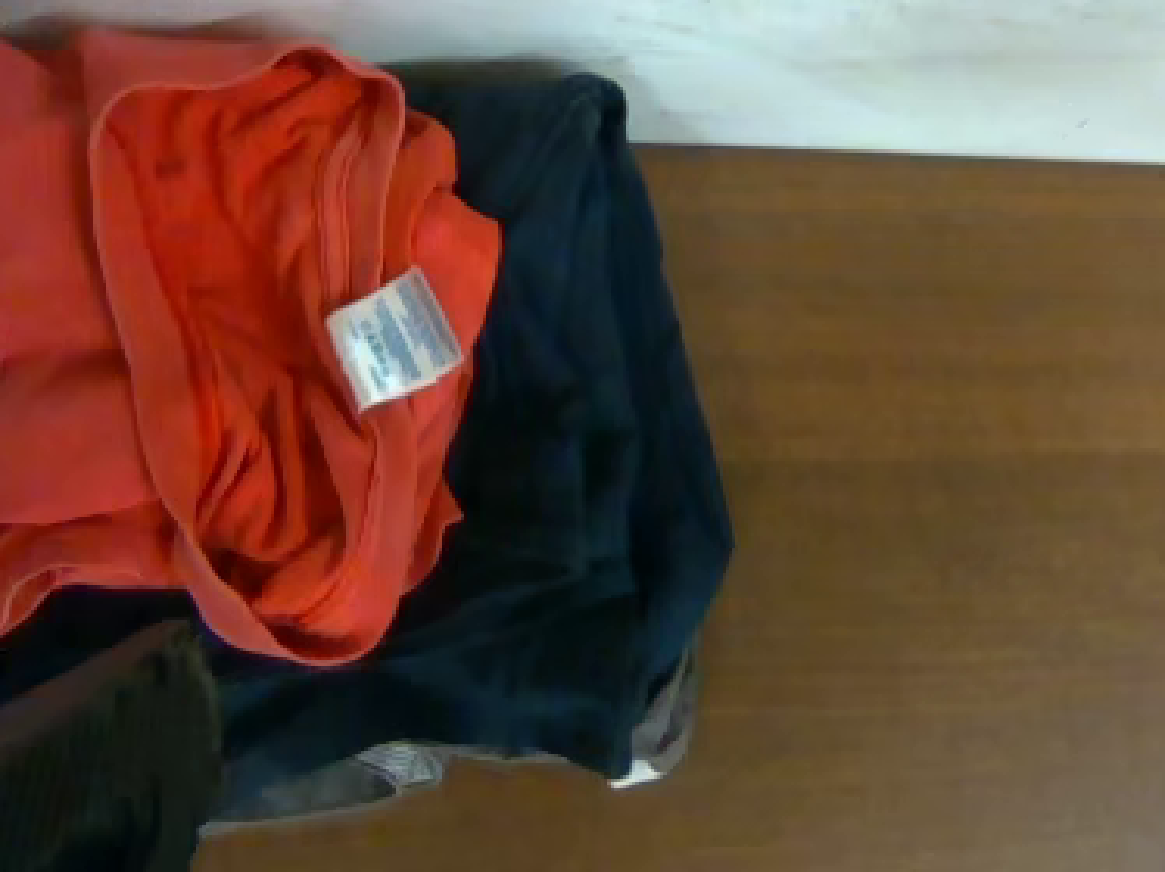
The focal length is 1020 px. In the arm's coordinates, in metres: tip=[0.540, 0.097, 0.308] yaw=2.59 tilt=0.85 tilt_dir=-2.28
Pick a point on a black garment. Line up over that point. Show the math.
Black garment: pixel (518, 664)
Spot straight below the gripper: (571, 700)
Offset right in the image ≈ -0.017 m
Offset up in the image ≈ 0.009 m
Image right, in the arm's axes = (cos(yaw), sin(yaw)) = (cos(2.59), sin(2.59)) = (-0.852, 0.524)
Image up, in the arm's axes = (-sin(yaw), cos(yaw)) = (-0.524, -0.852)
Move = offset right · image right + offset up · image up = -0.017 · (-0.852, 0.524) + 0.009 · (-0.524, -0.852) = (0.010, -0.017) m
Target = tip + move = (0.540, 0.097) + (0.010, -0.017) = (0.550, 0.080) m
Distance to move = √(0.010² + (-0.017)²) = 0.01972 m
Lined up to begin with (within 0.02 m)? 0.01972 < 0.02, so yes
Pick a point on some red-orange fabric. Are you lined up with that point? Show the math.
Red-orange fabric: pixel (188, 188)
Spot straight below the gripper: (571, 700)
Offset right in the image ≈ -0.131 m
Offset up in the image ≈ 0.148 m
Image right, in the arm's axes = (cos(yaw), sin(yaw)) = (cos(2.59), sin(2.59)) = (-0.852, 0.524)
Image up, in the arm's axes = (-sin(yaw), cos(yaw)) = (-0.524, -0.852)
Move = offset right · image right + offset up · image up = -0.131 · (-0.852, 0.524) + 0.148 · (-0.524, -0.852) = (0.034, -0.195) m
Target = tip + move = (0.540, 0.097) + (0.034, -0.195) = (0.574, -0.098) m
Distance to move = √(0.034² + (-0.195)²) = 0.198 m
Lined up (within 0.02 m)? 0.198 ≥ 0.02, so no
